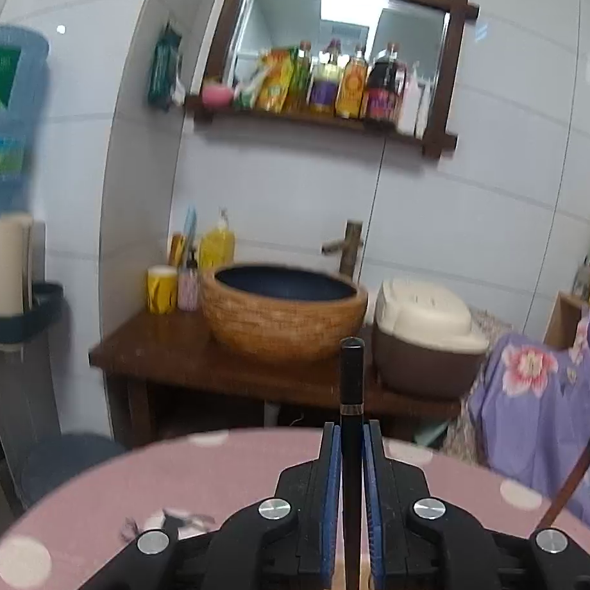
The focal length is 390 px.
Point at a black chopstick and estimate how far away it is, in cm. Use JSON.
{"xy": [351, 480], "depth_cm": 11.3}
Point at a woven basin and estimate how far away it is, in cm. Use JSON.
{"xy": [284, 313], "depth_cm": 73.0}
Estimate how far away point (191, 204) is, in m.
1.033
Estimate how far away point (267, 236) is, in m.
1.093
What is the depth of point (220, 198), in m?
1.043
